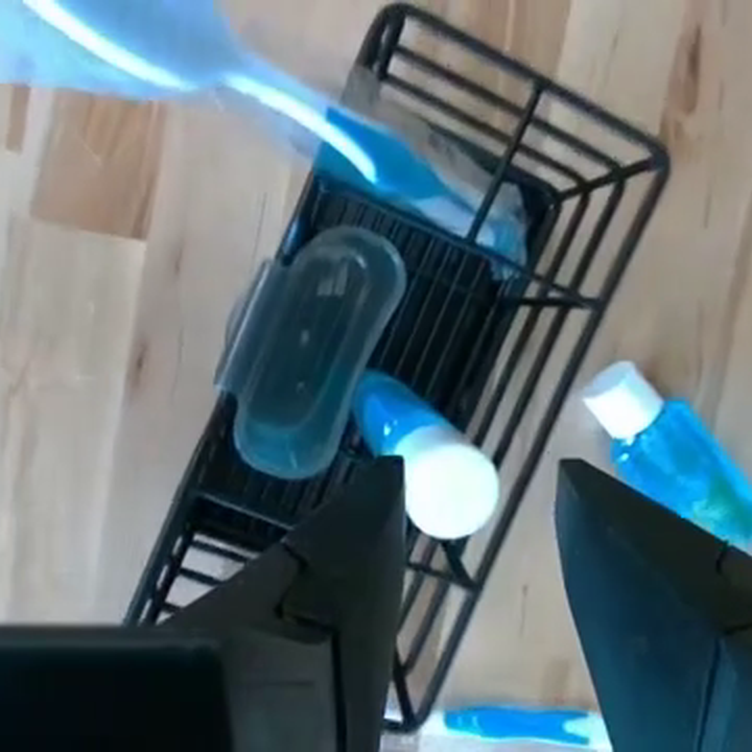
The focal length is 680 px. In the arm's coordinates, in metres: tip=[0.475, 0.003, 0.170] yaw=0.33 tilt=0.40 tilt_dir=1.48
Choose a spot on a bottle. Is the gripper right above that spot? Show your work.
Bottle: at (671, 460)
Spot straight below the gripper: (431, 468)
Offset right in the image ≈ 0.109 m
Offset up in the image ≈ -0.010 m
Image right, in the arm's axes = (cos(yaw), sin(yaw)) = (cos(0.33), sin(0.33)) = (0.946, 0.324)
Image up, in the arm's axes = (-sin(yaw), cos(yaw)) = (-0.324, 0.946)
Move = offset right * image right + offset up * image up = 0.109 * (0.946, 0.324) + (-0.010) * (-0.324, 0.946) = (0.106, 0.026) m
New position = tip + move = (0.475, 0.003) + (0.106, 0.026) = (0.581, 0.029) m
Distance to move = sqrt(0.106^2 + 0.026^2) = 0.109 m
Lined up (within 0.02 m)? 0.109 >= 0.02, so no
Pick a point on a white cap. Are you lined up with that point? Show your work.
White cap: at (625, 404)
Spot straight below the gripper: (431, 468)
Offset right in the image ≈ 0.090 m
Offset up in the image ≈ 0.012 m
Image right, in the arm's axes = (cos(yaw), sin(yaw)) = (cos(0.33), sin(0.33)) = (0.946, 0.324)
Image up, in the arm's axes = (-sin(yaw), cos(yaw)) = (-0.324, 0.946)
Move = offset right * image right + offset up * image up = 0.090 * (0.946, 0.324) + 0.012 * (-0.324, 0.946) = (0.081, 0.041) m
New position = tip + move = (0.475, 0.003) + (0.081, 0.041) = (0.556, 0.044) m
Distance to move = sqrt(0.081^2 + 0.041^2) = 0.091 m
Lined up (within 0.02 m)? 0.091 >= 0.02, so no
